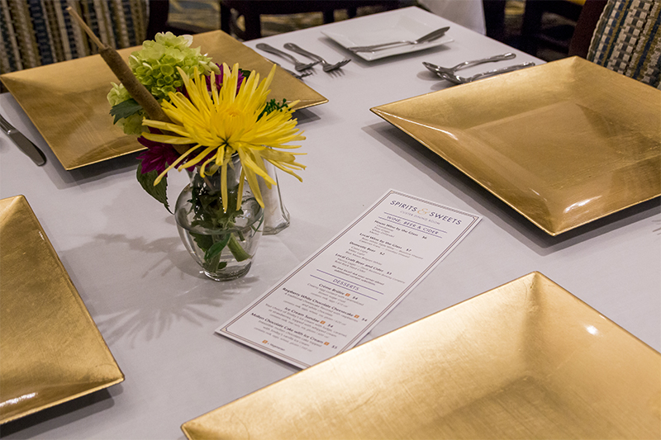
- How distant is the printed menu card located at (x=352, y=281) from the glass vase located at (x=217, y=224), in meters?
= 0.162
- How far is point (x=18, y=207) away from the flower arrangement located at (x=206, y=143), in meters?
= 0.312
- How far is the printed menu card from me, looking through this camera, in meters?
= 0.899
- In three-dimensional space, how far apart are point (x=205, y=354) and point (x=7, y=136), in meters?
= 0.535
